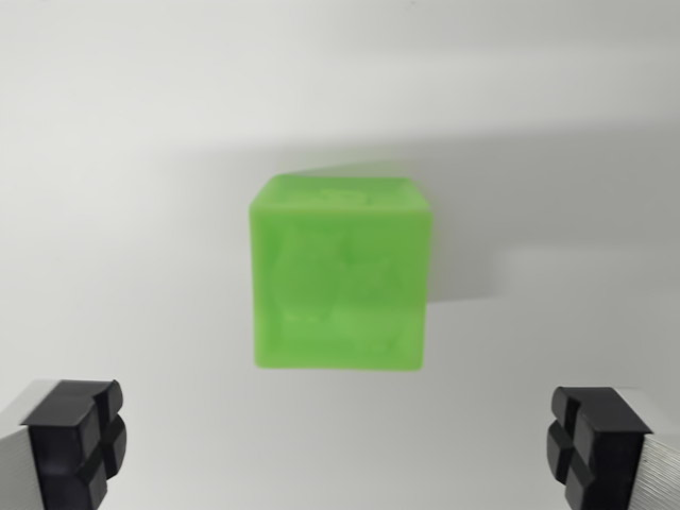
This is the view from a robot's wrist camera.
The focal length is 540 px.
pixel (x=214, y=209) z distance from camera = 21 cm.
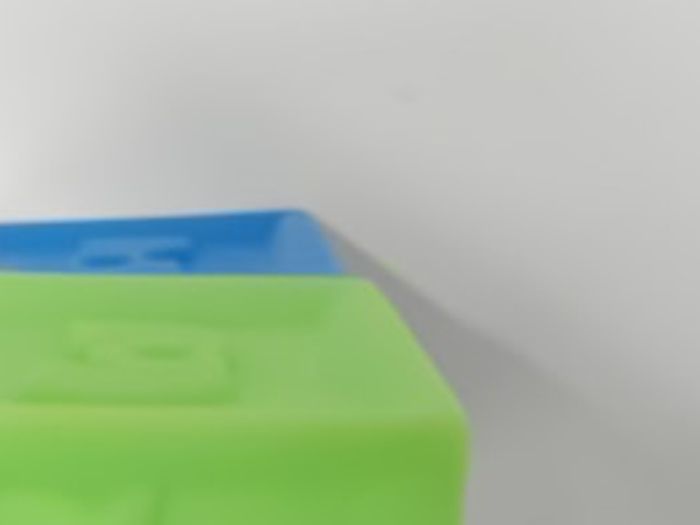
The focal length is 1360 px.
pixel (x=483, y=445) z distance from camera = 22 cm.
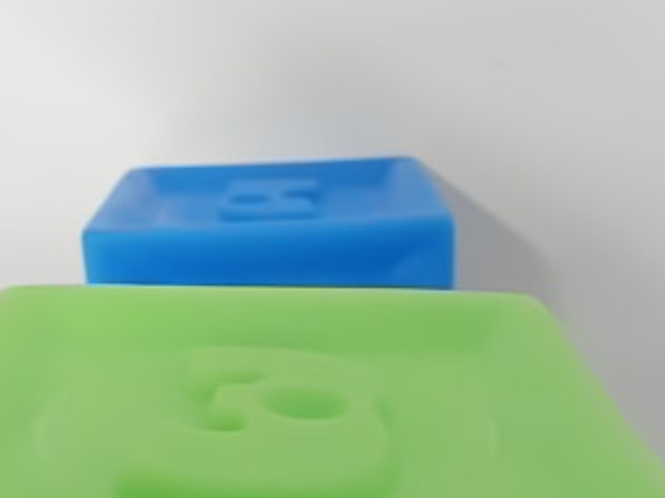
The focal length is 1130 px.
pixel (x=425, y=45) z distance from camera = 21 cm.
